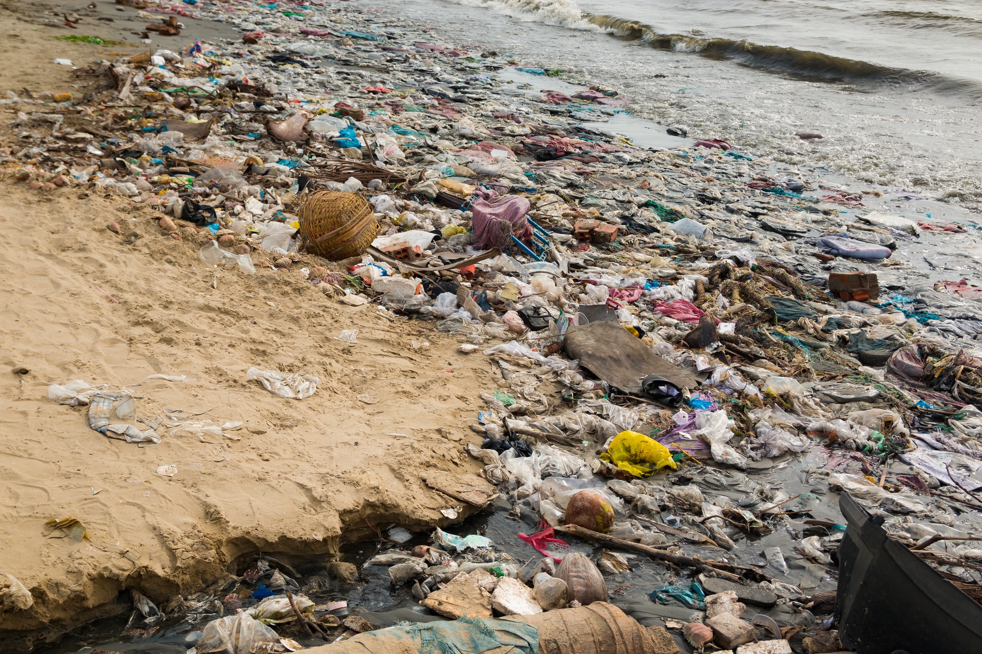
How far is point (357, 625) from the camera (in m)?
2.480
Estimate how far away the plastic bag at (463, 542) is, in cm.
301.6
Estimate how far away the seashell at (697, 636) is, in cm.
259.8
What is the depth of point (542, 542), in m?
3.113
